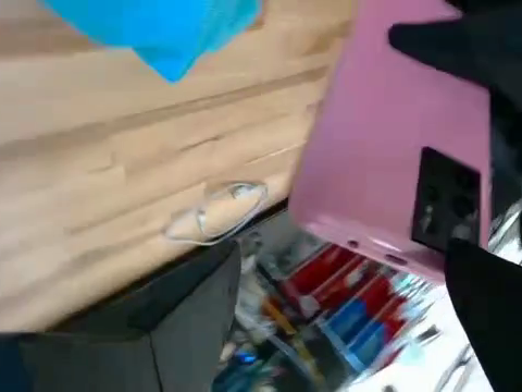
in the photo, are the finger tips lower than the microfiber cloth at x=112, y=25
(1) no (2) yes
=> (2)
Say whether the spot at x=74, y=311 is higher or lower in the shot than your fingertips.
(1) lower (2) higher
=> (1)
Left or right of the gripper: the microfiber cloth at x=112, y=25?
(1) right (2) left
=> (2)
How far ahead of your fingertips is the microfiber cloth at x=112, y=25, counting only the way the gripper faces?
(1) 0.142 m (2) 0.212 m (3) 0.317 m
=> (1)
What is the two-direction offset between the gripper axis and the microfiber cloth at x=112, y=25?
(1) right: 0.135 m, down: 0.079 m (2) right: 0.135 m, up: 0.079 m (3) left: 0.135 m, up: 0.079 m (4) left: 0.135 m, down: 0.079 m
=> (3)
